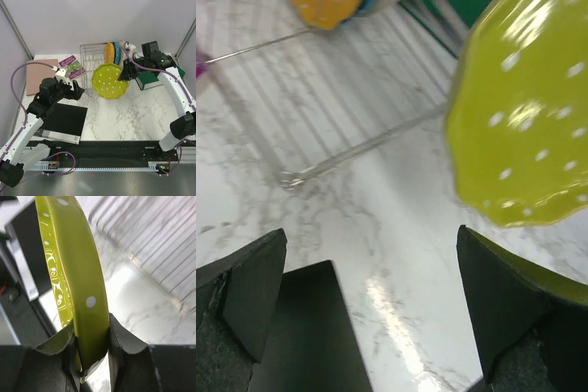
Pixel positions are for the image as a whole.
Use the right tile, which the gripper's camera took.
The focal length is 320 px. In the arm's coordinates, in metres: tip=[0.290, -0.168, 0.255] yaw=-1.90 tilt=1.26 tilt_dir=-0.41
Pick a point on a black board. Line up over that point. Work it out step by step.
Black board: pixel (313, 327)
Spot straight below the gripper: (321, 286)
Gap right in the picture ≈ -0.007 m
Gap up in the picture ≈ -0.045 m
Picture right, in the arm's axes = (cos(yaw), sin(yaw)) = (cos(-1.90), sin(-1.90)) = (-0.323, -0.946)
Picture up, in the arm's axes = (-sin(yaw), cos(yaw)) = (0.946, -0.323)
Move = gap right · picture right + gap up · picture up = -0.007 · (-0.323, -0.946) + (-0.045) · (0.946, -0.323) = (-0.040, 0.021) m
Target = tip + move = (0.290, -0.168) + (-0.040, 0.021) = (0.250, -0.147) m
Distance to move = √((-0.040)² + 0.021²) = 0.045 m
Lined up already (within 0.02 m)? 0.045 ≥ 0.02, so no
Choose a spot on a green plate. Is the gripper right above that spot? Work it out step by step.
Green plate: pixel (537, 114)
Spot straight below the gripper: (321, 286)
Gap right in the picture ≈ 0.117 m
Gap up in the picture ≈ 0.092 m
Picture right, in the arm's axes = (cos(yaw), sin(yaw)) = (cos(-1.90), sin(-1.90)) = (-0.323, -0.946)
Picture up, in the arm's axes = (-sin(yaw), cos(yaw)) = (0.946, -0.323)
Move = gap right · picture right + gap up · picture up = 0.117 · (-0.323, -0.946) + 0.092 · (0.946, -0.323) = (0.049, -0.140) m
Target = tip + move = (0.290, -0.168) + (0.049, -0.140) = (0.339, -0.308) m
Distance to move = √(0.049² + (-0.140)²) = 0.148 m
Lined up (within 0.02 m)? 0.148 ≥ 0.02, so no
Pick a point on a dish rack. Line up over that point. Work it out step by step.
Dish rack: pixel (345, 98)
Spot straight below the gripper: (321, 286)
Gap right in the picture ≈ 0.019 m
Gap up in the picture ≈ 0.262 m
Picture right, in the arm's axes = (cos(yaw), sin(yaw)) = (cos(-1.90), sin(-1.90)) = (-0.323, -0.946)
Picture up, in the arm's axes = (-sin(yaw), cos(yaw)) = (0.946, -0.323)
Move = gap right · picture right + gap up · picture up = 0.019 · (-0.323, -0.946) + 0.262 · (0.946, -0.323) = (0.242, -0.103) m
Target = tip + move = (0.290, -0.168) + (0.242, -0.103) = (0.532, -0.271) m
Distance to move = √(0.242² + (-0.103)²) = 0.263 m
Lined up already (within 0.02 m)? 0.263 ≥ 0.02, so no
